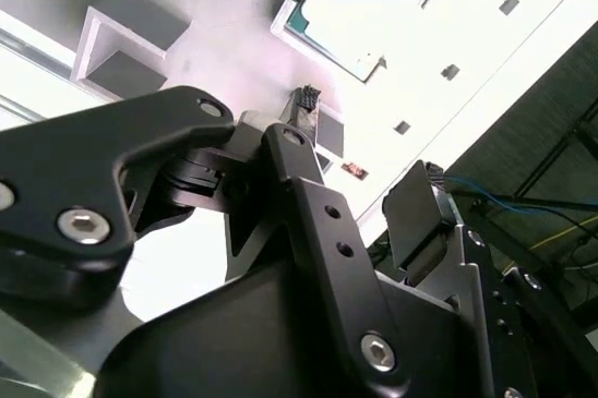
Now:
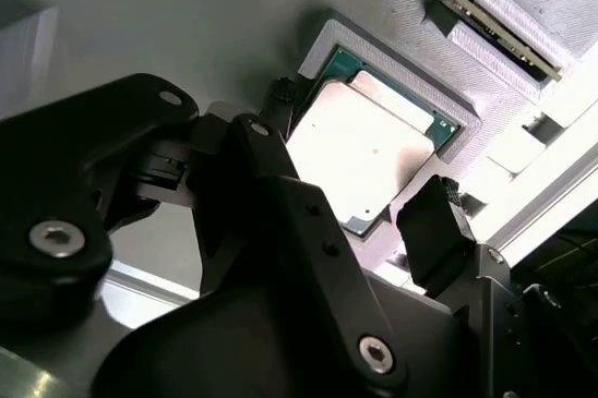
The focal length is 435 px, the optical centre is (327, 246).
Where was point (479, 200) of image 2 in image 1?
[455, 66]
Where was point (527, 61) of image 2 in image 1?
out of view
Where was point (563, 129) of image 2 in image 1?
[518, 3]
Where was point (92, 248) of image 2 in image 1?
on the gripper
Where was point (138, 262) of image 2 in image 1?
hidden
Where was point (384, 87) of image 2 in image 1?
out of view
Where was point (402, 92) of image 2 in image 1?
out of view
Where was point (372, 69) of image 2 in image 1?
out of view
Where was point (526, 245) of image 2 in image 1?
[492, 111]
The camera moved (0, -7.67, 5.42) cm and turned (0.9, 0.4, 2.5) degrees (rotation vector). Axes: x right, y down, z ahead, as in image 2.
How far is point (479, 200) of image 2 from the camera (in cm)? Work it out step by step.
In image 1: (455, 66)
Lens distortion: small
With the camera's turn undone = (455, 66) rotated by (-0.9, -0.4, -2.5) degrees = (443, 69)
Parallax in y = 69 − 200 = -131 px
Pixels from centre = 69 − 246 = -177 px
Depth = (focal length × move down − pixels from centre × move ahead) ÷ parallax = (435 × (-7.67) − (-177) × 5.42) ÷ (-131) = (-3336.45 − (-959.34)) ÷ (-131) = -2377.11 ÷ (-131) = 18.1 cm
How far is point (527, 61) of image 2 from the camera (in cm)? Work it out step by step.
In image 1: out of view, so can't triangulate
Estimated depth ≈ 11.4 cm
